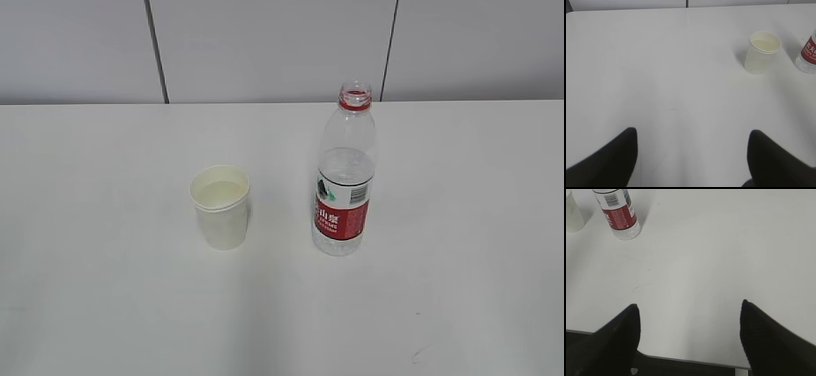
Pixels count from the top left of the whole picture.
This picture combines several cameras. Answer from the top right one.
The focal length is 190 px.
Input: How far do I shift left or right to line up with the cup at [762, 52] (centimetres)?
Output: 15.3 centimetres right
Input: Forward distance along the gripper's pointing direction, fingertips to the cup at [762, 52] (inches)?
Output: 12.7 inches
